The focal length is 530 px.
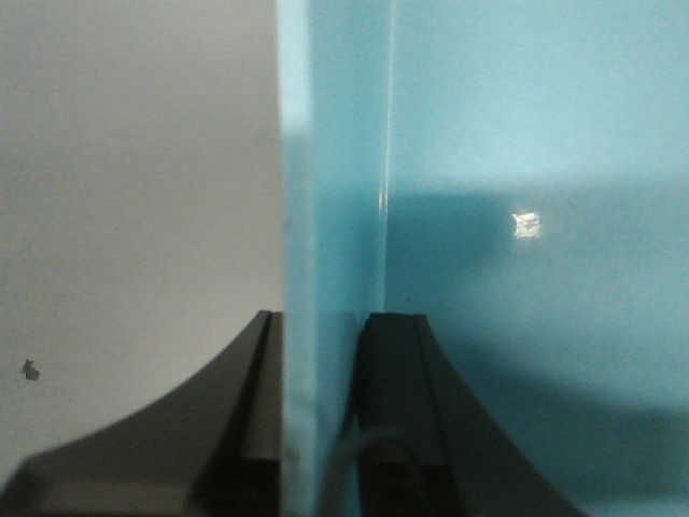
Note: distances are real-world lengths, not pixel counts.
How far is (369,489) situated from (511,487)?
17 mm

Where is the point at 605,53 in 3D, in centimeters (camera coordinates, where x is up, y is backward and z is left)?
(5.0, -14.9, -7.6)

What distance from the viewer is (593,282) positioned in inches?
6.06

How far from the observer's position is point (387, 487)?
0.067 m

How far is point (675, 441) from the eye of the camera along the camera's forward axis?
0.504 feet

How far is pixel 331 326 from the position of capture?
0.265 ft

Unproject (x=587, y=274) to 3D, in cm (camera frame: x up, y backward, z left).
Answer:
(-1.2, -15.4, -7.4)

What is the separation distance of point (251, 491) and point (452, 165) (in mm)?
113

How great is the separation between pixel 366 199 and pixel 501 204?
0.043 m

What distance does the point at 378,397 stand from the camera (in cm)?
8.1

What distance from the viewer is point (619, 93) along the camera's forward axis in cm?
14.9

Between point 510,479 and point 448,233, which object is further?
point 448,233

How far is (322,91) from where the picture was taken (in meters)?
0.079

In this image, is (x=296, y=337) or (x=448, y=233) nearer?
(x=296, y=337)

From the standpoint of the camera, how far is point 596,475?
6.22 inches

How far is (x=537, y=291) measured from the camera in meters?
0.156

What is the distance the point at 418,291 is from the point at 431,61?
0.226 ft

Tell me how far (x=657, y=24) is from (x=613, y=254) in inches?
2.52

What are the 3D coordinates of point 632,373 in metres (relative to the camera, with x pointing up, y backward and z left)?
(-0.040, -0.154, -0.087)

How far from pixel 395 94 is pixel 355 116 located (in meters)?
0.049

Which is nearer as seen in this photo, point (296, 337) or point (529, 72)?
point (296, 337)
